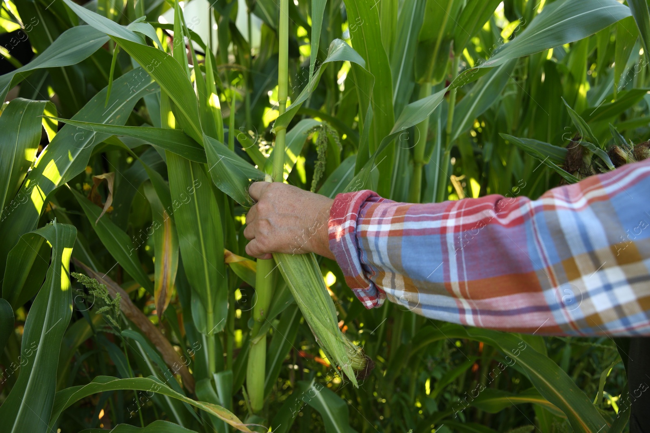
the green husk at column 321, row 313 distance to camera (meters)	0.606
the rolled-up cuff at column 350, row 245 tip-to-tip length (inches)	4.9
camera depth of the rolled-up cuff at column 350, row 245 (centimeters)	54.8
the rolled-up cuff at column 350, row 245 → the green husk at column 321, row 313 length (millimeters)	106
